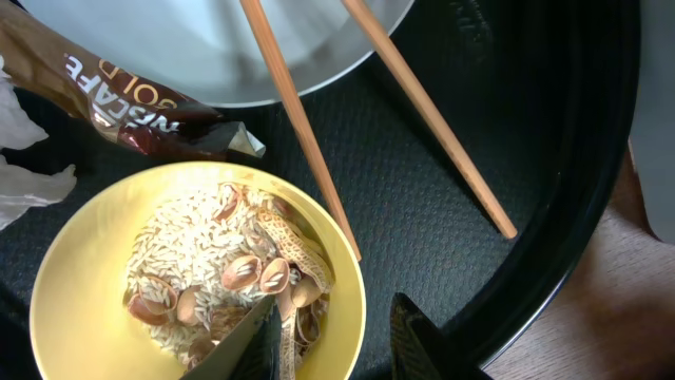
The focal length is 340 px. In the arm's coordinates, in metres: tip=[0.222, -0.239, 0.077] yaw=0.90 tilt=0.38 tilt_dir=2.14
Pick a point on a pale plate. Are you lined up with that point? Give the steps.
Pale plate: pixel (181, 41)
Spot straight below the gripper: (318, 252)
Error right in the picture: about -0.062 m
Error up in the picture: about 0.095 m
Picture right, in the arm's axes = (cos(yaw), sin(yaw)) = (cos(0.90), sin(0.90)) = (0.622, 0.783)
Picture up, in the arm's axes = (-sin(yaw), cos(yaw)) = (-0.783, 0.622)
Move = error right * picture right + error up * picture up = -0.062 * (0.622, 0.783) + 0.095 * (-0.783, 0.622) = (-0.113, 0.011) m
Target = tip + move = (0.222, -0.239) + (-0.113, 0.011) = (0.109, -0.228) m
Distance to move = sqrt((-0.113)^2 + 0.011^2) = 0.114 m
Lined up (within 0.02 m)? 0.114 >= 0.02, so no
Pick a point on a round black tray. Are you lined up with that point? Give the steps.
Round black tray: pixel (523, 63)
Spot straight below the gripper: (318, 252)
Error right in the picture: about 0.112 m
Error up in the picture: about 0.094 m
Picture right, in the arm's axes = (cos(yaw), sin(yaw)) = (cos(0.90), sin(0.90)) = (0.622, 0.783)
Picture up, in the arm's axes = (-sin(yaw), cos(yaw)) = (-0.783, 0.622)
Move = error right * picture right + error up * picture up = 0.112 * (0.622, 0.783) + 0.094 * (-0.783, 0.622) = (-0.004, 0.146) m
Target = tip + move = (0.222, -0.239) + (-0.004, 0.146) = (0.218, -0.093) m
Distance to move = sqrt((-0.004)^2 + 0.146^2) = 0.146 m
Lined up (within 0.02 m)? 0.146 >= 0.02, so no
